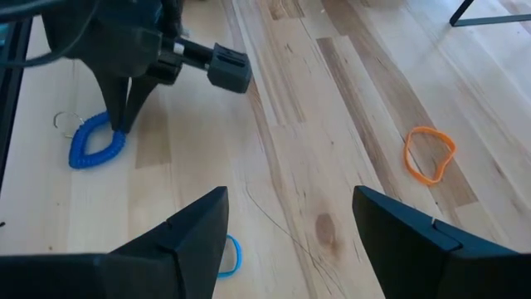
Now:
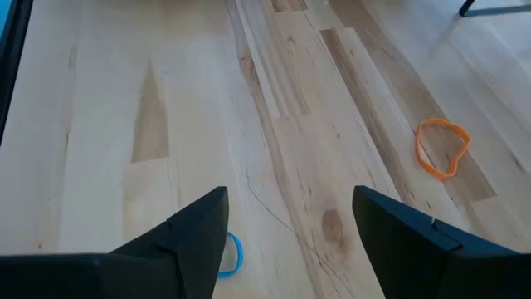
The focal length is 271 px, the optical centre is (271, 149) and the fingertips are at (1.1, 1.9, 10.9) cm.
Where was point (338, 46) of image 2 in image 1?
[334, 54]
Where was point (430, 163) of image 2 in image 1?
[418, 169]
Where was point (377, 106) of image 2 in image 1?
[369, 114]
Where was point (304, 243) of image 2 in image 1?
[299, 246]
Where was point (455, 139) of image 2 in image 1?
[442, 147]
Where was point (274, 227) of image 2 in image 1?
[270, 230]
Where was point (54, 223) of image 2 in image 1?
[63, 226]
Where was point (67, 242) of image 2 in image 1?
[78, 244]
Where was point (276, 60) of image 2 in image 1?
[274, 68]
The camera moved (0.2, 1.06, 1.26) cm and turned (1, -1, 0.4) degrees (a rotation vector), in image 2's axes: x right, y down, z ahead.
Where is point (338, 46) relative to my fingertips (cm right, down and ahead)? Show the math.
Match in image 1: (334, 54)
Lens distortion: small, but there's too little parallax to triangulate reliably
Depth ≈ 30.9 cm
Right of the camera ≈ 7.8 cm
Down from the camera ≈ -11.8 cm
Offset = (right, down, depth) - fingertips = (7.8, -11.8, 30.9) - (1.1, 1.9, 10.9) = (6.7, -13.7, 20.0) cm
Between the fingers? no
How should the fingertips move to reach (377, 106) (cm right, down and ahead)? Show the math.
Match in image 1: (369, 114)
Lens distortion: small
Without the rotation = (369, 114) rotated by (-1, 1, -0.4) degrees = (374, 118)
Disparity in y = 118 - 106 = 12 px
Pixels from centre = 118 - 149 = -31 px
Depth = (focal length · move down - pixels from centre · move ahead) / disparity = (271 · 1.06 - (-31) · 1.26) / 12 = (287.26 - (-39.06)) / 12 = 326.32 / 12 = 27.2 cm
Right of the camera = (x - centre x) · depth / focal length = (377 - 271) · 27.2 / 271 = 10.6 cm
Down from the camera = (y - centre y) · depth / focal length = (106 - 149) · 27.2 / 271 = -4.3 cm
Offset = (right, down, depth) - fingertips = (10.6, -4.3, 27.2) - (1.1, 1.9, 10.9) = (9.5, -6.2, 16.3) cm
Between the fingers? no
